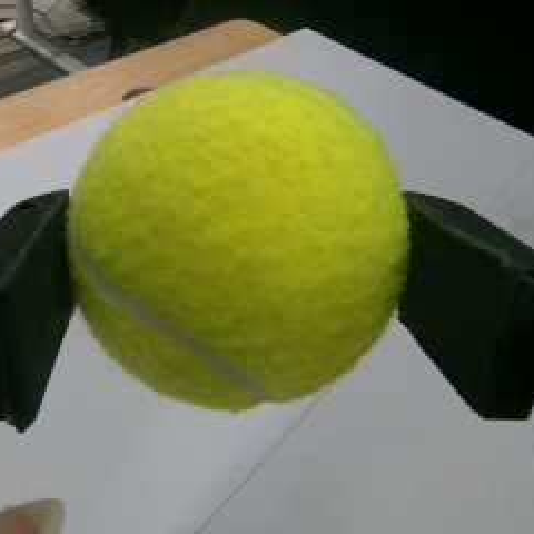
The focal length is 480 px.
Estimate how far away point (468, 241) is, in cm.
8.3
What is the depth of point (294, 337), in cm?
6.9
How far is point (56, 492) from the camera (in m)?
0.222
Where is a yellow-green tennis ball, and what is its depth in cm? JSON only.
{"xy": [239, 225], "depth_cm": 6.5}
